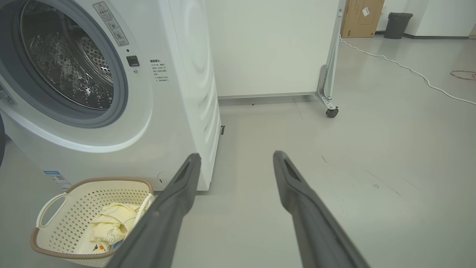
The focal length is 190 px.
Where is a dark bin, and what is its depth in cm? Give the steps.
Position in the image: (398, 25)
Edges: (387, 23), (406, 27)
Apparent size = √((406 − 387)² + (27 − 23)²) = 19 px
Actual size ≈ 23.9 cm
Depth = focal length × actual size ÷ apparent size = 190 × 23.9 ÷ 19 = 239.0 cm
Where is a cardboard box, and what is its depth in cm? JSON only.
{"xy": [362, 18], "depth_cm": 230.6}
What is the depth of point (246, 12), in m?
0.84
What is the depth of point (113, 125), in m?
0.49
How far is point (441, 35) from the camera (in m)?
2.21
